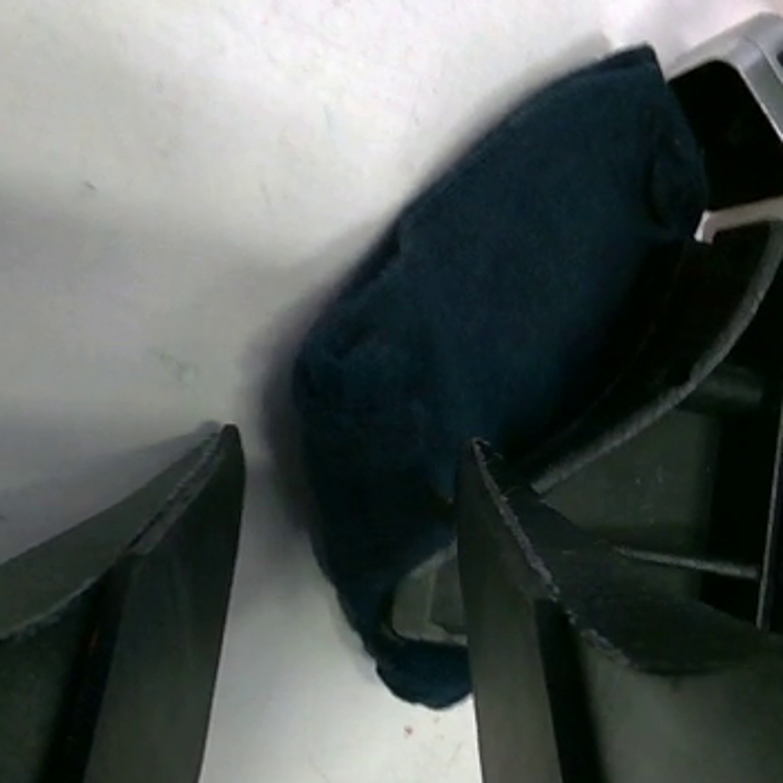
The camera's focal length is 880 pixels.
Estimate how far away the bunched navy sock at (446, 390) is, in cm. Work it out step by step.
Real span ≈ 14.4 cm
Edge pixels: (341, 605), (612, 54)
Span in pixels = √((612 − 341)² + (605 − 54)²) = 614 px
Depth = focal length × real span ÷ span in pixels = 880 × 14.4 ÷ 614 = 20.6 cm
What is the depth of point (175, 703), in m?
0.10
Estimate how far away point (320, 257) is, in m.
0.16
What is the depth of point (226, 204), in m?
0.14
